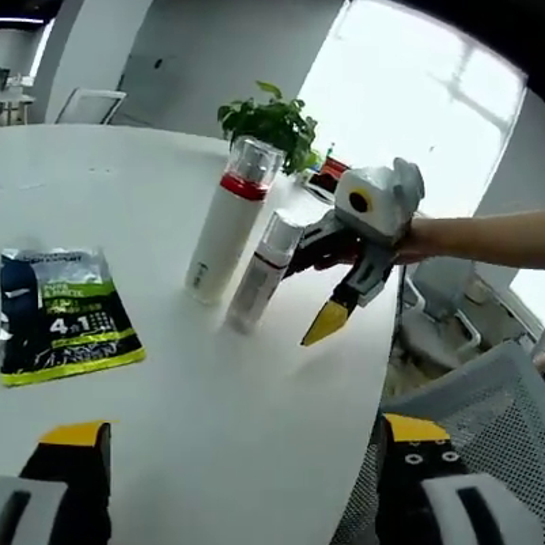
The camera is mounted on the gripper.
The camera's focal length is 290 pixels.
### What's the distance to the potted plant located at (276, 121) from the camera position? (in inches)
I'd estimate 32.9 in.

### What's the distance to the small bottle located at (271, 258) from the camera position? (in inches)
I'd estimate 9.3 in.

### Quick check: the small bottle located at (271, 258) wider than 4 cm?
no

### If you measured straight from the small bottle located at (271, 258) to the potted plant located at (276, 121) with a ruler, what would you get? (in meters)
Around 0.809 m.

